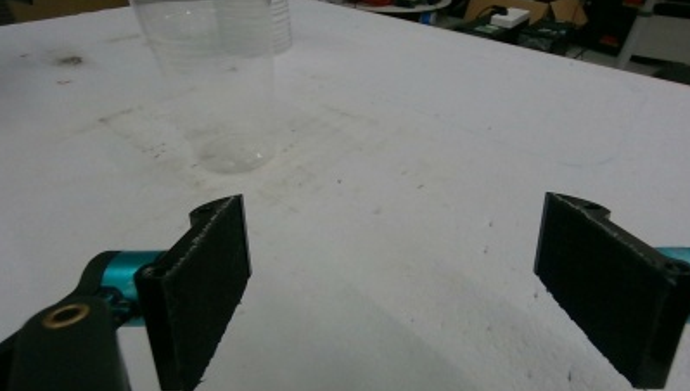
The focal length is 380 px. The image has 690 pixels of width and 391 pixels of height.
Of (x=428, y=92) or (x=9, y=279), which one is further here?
(x=428, y=92)

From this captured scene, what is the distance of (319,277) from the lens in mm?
158

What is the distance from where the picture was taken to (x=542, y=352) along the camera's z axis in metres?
0.132

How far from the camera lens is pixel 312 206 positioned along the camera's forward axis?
193 mm

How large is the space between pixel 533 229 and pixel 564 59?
0.893 feet

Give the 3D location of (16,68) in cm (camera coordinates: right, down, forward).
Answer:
(-29.3, -11.4, 34.1)

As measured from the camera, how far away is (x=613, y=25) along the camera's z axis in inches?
85.45

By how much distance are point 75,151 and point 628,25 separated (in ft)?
9.056

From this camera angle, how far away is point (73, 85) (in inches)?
12.30

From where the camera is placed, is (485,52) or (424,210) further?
(485,52)

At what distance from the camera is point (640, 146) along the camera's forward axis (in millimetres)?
241

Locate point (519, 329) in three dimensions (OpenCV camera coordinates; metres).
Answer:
(0.066, 0.050, 0.139)

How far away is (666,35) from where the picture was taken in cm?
136.0

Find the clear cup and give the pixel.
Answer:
[217,87]

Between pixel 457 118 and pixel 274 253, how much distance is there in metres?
0.171

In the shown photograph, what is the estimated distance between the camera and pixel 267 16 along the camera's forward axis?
0.634ft

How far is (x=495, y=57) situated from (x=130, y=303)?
0.388 meters
